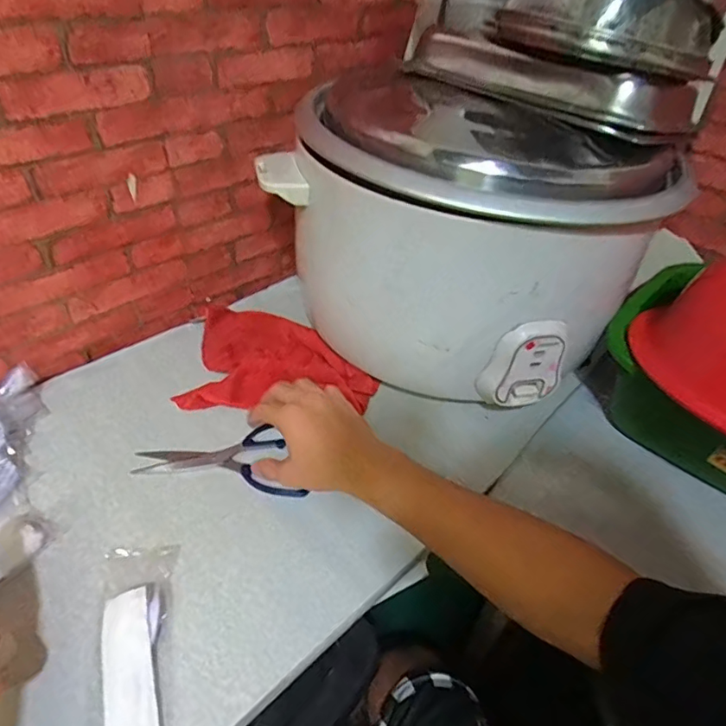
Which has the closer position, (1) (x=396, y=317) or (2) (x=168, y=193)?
(1) (x=396, y=317)

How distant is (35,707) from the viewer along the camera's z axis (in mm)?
397

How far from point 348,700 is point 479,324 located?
0.532m

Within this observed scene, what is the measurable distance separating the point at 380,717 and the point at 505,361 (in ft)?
1.460

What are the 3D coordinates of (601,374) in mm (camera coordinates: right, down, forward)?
(315, 15, 724)

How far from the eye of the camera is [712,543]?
1.879ft

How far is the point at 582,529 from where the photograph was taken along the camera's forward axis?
0.580m

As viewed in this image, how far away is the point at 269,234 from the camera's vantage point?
778mm

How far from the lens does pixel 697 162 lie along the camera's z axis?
692mm

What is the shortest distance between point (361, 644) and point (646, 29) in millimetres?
789

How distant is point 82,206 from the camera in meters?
0.579

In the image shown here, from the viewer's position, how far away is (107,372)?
0.658 meters

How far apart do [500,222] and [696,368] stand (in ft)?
0.772

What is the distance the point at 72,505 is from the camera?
520 millimetres

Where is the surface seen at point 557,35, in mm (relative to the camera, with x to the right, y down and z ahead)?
(189, -319, 537)

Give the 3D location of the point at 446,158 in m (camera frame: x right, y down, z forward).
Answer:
(0.074, -0.181, 0.488)

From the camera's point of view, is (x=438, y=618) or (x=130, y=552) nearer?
(x=130, y=552)

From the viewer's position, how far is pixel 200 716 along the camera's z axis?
1.319 feet

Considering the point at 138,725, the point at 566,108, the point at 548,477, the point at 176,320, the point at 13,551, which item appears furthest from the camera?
the point at 176,320

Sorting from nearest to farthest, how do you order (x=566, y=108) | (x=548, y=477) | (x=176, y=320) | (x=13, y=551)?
(x=13, y=551) → (x=566, y=108) → (x=548, y=477) → (x=176, y=320)

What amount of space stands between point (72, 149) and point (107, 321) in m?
0.207

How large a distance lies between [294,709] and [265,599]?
339 mm

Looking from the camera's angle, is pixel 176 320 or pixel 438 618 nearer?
pixel 176 320
